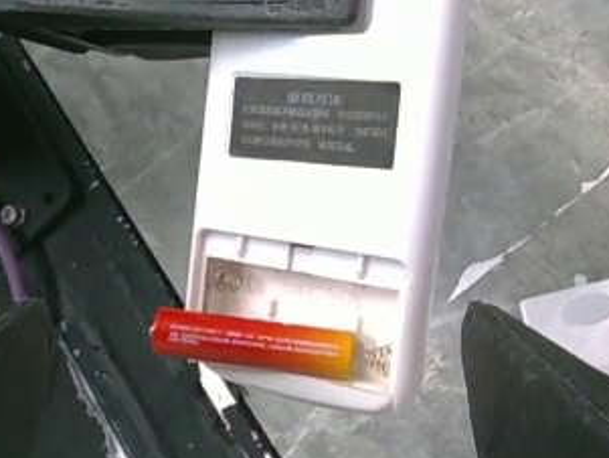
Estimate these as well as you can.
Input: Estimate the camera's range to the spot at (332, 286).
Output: ~16.7 cm
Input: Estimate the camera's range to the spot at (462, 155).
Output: ~33.2 cm
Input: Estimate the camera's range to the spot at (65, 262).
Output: ~40.5 cm
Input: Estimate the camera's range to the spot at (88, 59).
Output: ~41.9 cm
